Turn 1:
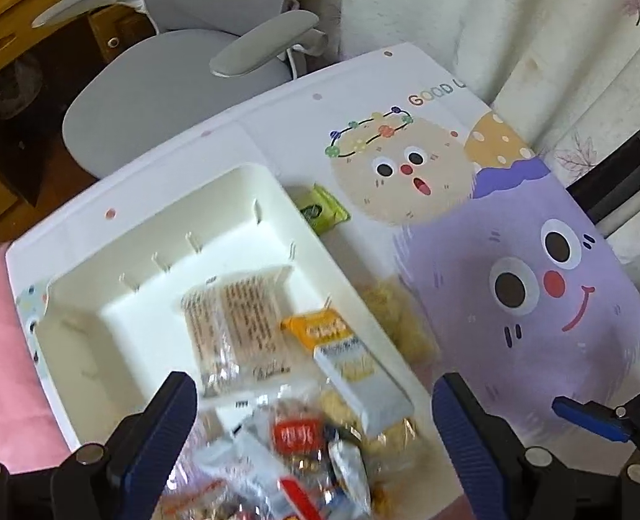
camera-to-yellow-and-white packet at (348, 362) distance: 0.291 m
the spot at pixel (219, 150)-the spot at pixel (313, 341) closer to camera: The spot at pixel (313, 341)
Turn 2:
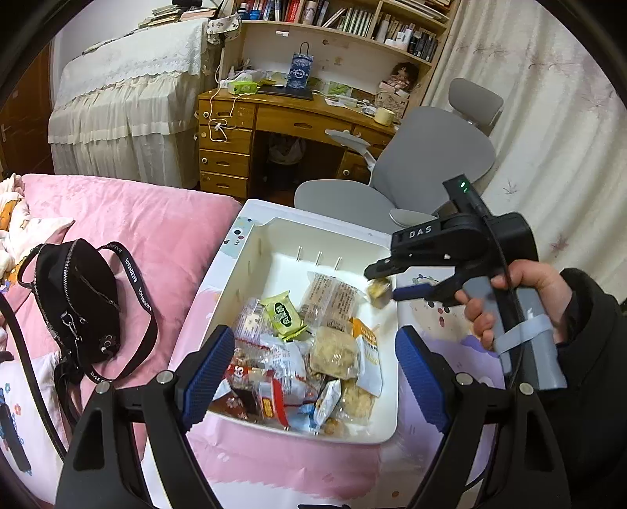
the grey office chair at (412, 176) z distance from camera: 0.849 m
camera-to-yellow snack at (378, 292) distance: 0.269 m
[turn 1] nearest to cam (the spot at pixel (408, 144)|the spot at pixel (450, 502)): The spot at pixel (450, 502)
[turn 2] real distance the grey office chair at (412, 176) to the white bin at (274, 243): 0.690 m
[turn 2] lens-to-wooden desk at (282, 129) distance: 1.081 m
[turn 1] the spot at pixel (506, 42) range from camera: 0.407 m
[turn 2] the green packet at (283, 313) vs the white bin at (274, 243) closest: The green packet
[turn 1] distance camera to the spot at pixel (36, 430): 0.395 m
